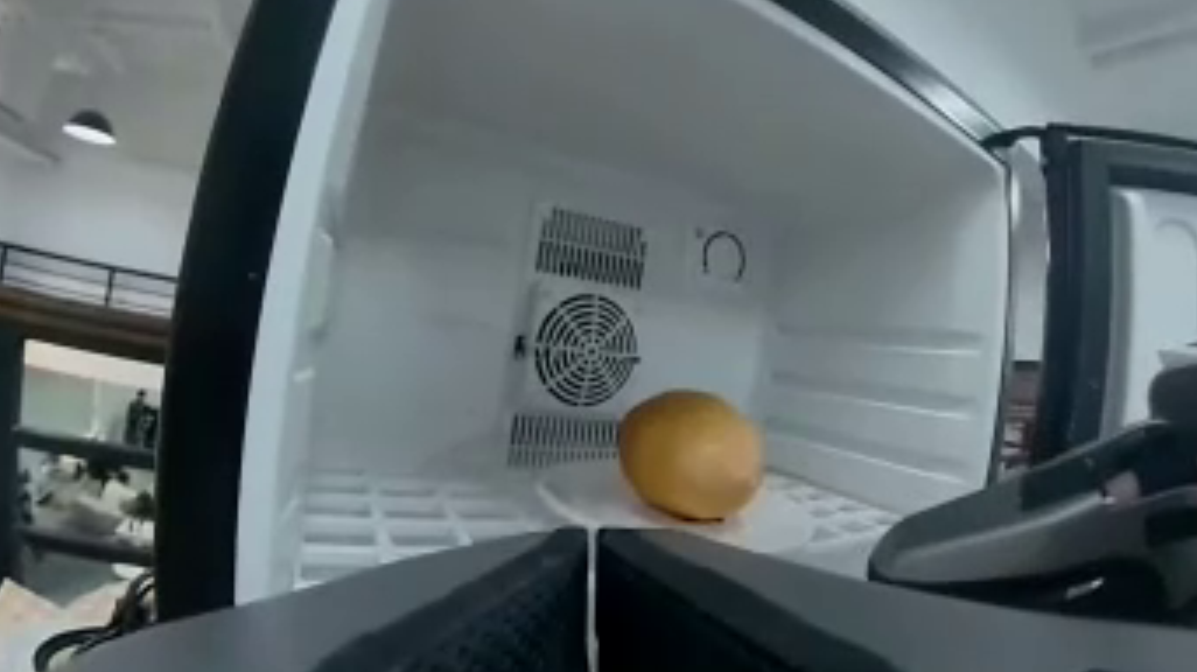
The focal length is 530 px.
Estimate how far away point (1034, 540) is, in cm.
11.6
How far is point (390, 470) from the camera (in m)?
0.312
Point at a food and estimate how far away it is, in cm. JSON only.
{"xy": [691, 449], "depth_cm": 25.4}
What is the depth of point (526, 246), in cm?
36.4
